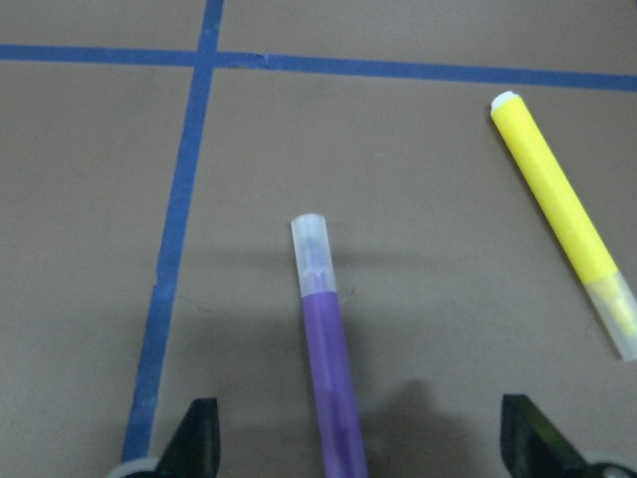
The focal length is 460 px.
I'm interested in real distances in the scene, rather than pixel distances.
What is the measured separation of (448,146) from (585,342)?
0.349 ft

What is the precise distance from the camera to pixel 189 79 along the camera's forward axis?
23.7 cm

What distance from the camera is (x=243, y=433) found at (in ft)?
0.60

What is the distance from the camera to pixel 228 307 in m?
0.20

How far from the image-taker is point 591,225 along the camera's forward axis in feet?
0.66

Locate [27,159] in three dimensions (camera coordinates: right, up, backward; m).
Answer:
(-0.141, 0.039, -0.221)

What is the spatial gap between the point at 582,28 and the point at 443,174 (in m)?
0.12

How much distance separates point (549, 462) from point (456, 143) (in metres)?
0.15

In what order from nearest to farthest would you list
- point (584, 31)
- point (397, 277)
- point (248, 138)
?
point (397, 277) < point (248, 138) < point (584, 31)

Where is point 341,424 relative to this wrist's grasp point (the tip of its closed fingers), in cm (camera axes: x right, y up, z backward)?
(-0.5, -1.2, -1.4)

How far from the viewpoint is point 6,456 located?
0.18 m

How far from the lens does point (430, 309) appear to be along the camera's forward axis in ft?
0.66

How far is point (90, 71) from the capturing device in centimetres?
23.7

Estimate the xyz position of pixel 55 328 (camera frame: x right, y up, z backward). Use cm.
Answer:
(-11.3, -3.7, -19.5)

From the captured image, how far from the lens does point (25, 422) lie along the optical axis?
18.3 centimetres

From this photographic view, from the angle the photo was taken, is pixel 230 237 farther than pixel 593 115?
No

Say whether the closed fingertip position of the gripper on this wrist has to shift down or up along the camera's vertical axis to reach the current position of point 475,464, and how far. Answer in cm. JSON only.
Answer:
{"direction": "down", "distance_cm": 3.0}

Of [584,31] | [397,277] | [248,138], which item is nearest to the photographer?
[397,277]

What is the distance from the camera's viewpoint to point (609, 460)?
0.18m

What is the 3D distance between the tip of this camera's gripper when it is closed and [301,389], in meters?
0.04

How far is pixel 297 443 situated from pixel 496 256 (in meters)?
0.12

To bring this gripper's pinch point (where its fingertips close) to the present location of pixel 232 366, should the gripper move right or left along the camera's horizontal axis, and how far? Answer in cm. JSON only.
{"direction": "left", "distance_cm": 4.9}

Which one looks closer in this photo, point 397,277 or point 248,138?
point 397,277

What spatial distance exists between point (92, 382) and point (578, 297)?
209mm

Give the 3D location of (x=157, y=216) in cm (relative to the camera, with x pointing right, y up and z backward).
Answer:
(-7.5, 1.1, -21.2)

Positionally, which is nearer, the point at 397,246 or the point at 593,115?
the point at 397,246

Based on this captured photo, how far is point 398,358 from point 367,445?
36mm
